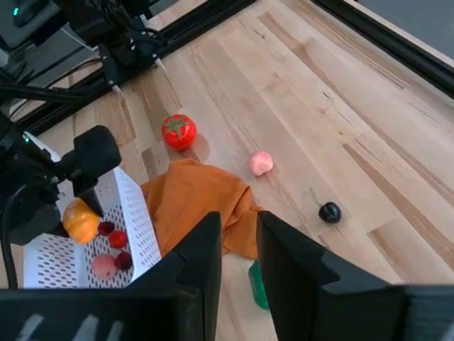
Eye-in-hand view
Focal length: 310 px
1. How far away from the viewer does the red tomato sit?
The red tomato is at a depth of 46.6 centimeters.
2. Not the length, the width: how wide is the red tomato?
The red tomato is roughly 5.2 centimeters across.
